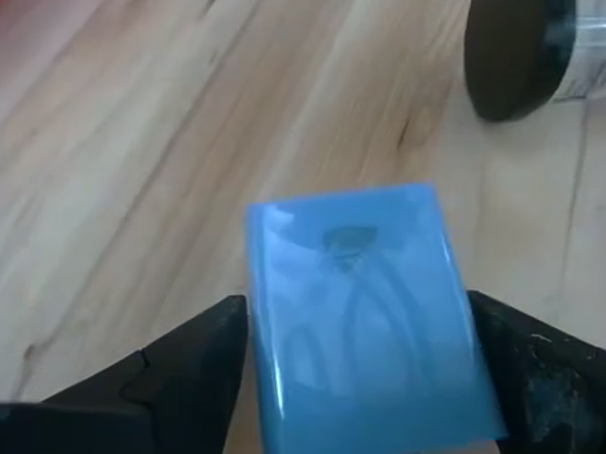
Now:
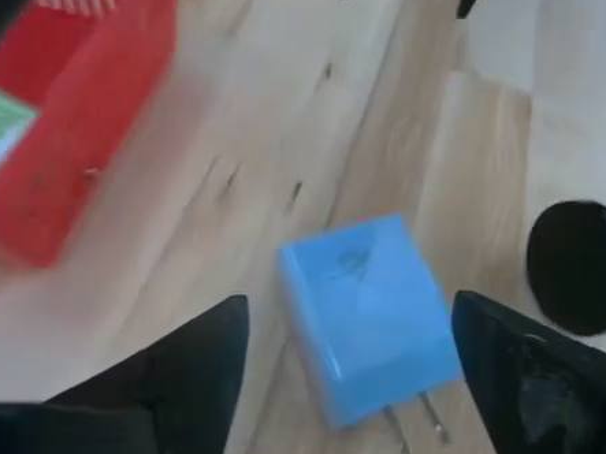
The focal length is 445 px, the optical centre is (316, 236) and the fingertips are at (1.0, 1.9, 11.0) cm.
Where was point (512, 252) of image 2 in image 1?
[452, 55]
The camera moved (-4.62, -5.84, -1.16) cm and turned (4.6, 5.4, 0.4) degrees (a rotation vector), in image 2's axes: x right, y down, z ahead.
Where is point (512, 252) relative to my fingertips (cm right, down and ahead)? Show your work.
In image 1: (452, 55)
Lens distortion: small
Corrected for the turn = (452, 55) rotated by (-4.6, -5.4, -0.4) degrees = (403, 98)
Disparity in y = 98 - 252 = -154 px
Pixels from centre = 98 - 236 = -138 px
Depth = (focal length * move down - pixels from centre * move ahead) / disparity = (445 * (-5.84) - (-138) * (-1.16)) / (-154) = (-2598.8 - 160.08) / (-154) = -2758.88 / (-154) = 17.9 cm
Right of the camera = (x - centre x) * depth / focal length = (512 - 316) * 17.9 / 445 = 7.9 cm
Down from the camera = (y - centre y) * depth / focal length = (252 - 236) * 17.9 / 445 = 0.6 cm
Offset = (right, down, depth) - fingertips = (7.9, 0.6, 17.9) - (1.0, 1.9, 11.0) = (6.9, -1.3, 6.9) cm
Would closing now pinch that exact spot? no
